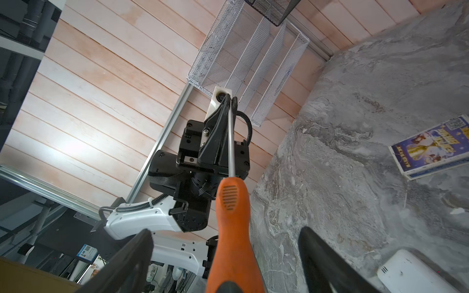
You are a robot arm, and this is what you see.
What is the Euclidean distance from the gripper fingertips to the orange-handled steel screwdriver at pixel <235, 275>?
Around 27 mm
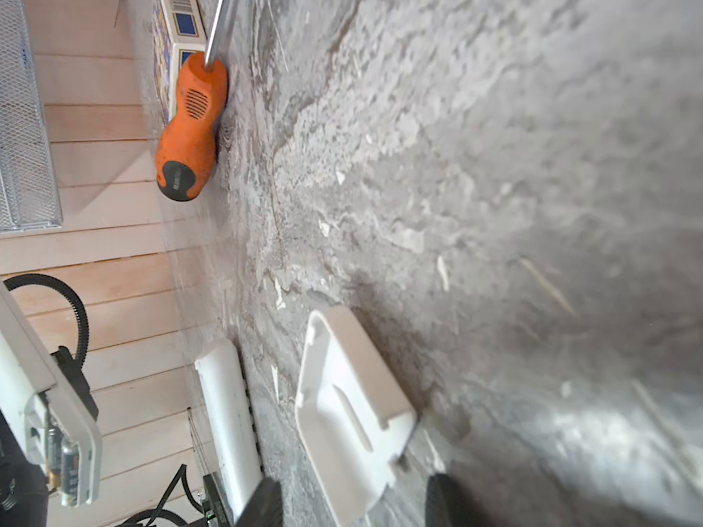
What is the Euclidean distance from the gripper fingertips to the screwdriver at pixel <185, 160>?
Around 190 mm
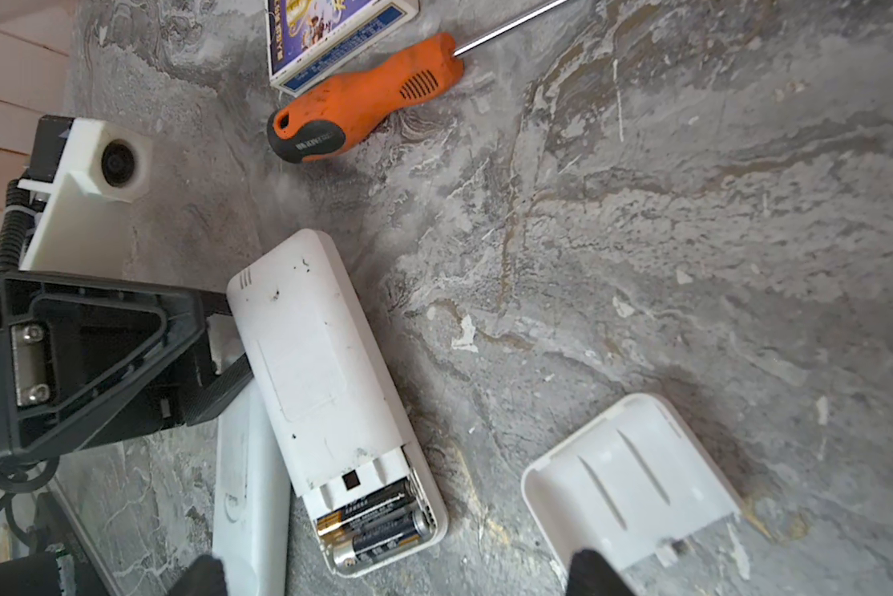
What is the Euclidean distance from the gripper fingertips to the screwdriver at pixel <329, 119>?
Around 183 mm
